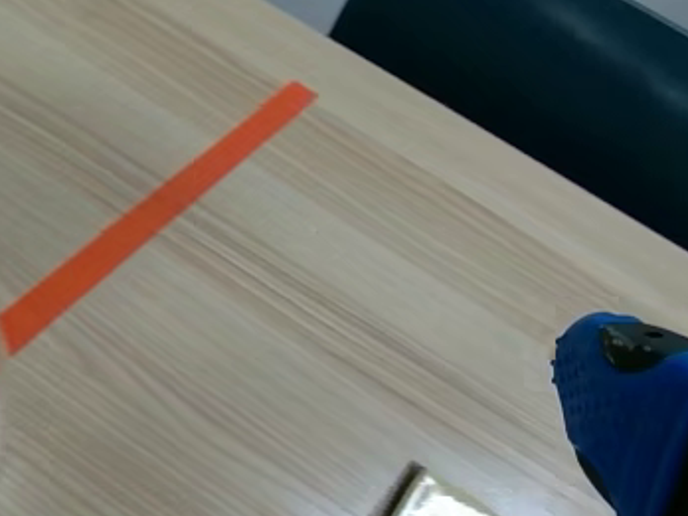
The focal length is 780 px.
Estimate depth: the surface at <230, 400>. It's about 0.351 m away.
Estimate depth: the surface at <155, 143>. It's about 0.446 m away.
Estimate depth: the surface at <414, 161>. It's about 0.499 m away.
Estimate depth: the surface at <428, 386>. It's about 0.387 m away.
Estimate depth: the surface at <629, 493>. It's about 0.097 m away.
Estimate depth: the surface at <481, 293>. It's about 0.439 m away.
